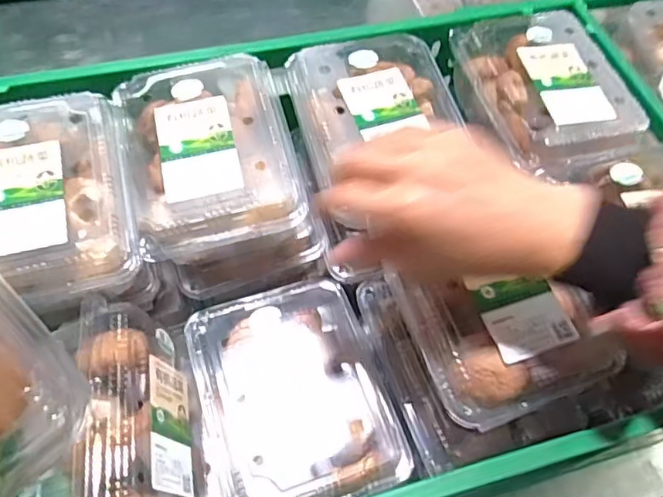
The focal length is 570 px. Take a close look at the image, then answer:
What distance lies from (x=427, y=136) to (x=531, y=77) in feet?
0.714

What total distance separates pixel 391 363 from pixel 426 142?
18.8cm

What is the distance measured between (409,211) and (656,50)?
0.797 m

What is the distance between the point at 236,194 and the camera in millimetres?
407

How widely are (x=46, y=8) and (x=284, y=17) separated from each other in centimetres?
34.9

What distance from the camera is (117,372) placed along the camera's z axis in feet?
1.183

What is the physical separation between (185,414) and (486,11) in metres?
0.458

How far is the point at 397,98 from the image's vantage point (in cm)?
46.6

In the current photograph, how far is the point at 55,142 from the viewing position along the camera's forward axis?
0.421 meters

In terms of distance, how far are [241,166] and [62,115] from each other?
0.470 feet

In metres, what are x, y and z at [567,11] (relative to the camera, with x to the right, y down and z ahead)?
(0.225, -0.226, 0.541)

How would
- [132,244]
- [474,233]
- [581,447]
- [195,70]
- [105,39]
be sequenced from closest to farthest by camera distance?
[474,233] < [581,447] < [132,244] < [195,70] < [105,39]

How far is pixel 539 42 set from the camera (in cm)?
51.1

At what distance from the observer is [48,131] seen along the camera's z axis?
1.399 feet

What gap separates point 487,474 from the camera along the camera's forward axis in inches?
15.44

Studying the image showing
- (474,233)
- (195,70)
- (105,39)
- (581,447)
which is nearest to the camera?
(474,233)

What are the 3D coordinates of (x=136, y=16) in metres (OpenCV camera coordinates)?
(-0.291, -0.347, 0.847)

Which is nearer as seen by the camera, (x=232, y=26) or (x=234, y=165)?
(x=234, y=165)

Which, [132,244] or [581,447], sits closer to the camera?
[581,447]

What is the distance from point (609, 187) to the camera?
43.8 centimetres

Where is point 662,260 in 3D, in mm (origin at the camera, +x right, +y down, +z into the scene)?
(158, 6, 270)

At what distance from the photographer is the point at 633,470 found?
545 millimetres

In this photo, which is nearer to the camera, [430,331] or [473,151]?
[473,151]
